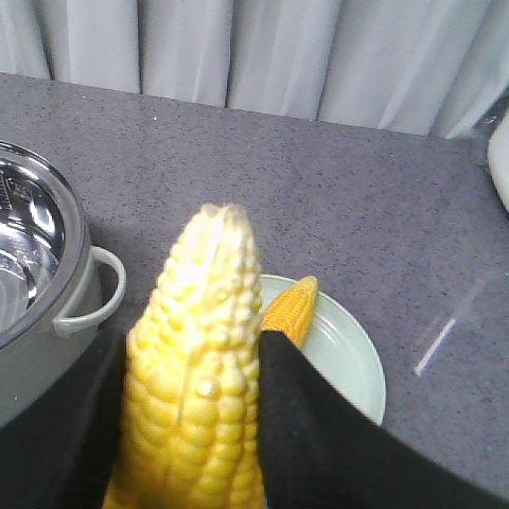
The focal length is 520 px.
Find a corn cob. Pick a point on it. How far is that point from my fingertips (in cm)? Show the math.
Where the fingertips would meet: pixel (192, 368), depth ≈ 12.0 cm
Corn cob: pixel (187, 450), depth ≈ 10.0 cm
Ahead = object depth - fingertip depth = 10.0 - 12.0 = -2.0 cm
Right of the fingertips ≈ -0.1 cm
Down from the fingertips ≈ 1.0 cm
Distance = sqrt(ahead^2 + right^2 + down^2) = sqrt((-2.0)^2 + (-0.1)^2 + 1.0^2) = 2.2 cm
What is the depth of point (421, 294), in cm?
55.4
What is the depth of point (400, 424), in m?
0.463
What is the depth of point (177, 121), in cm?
72.7
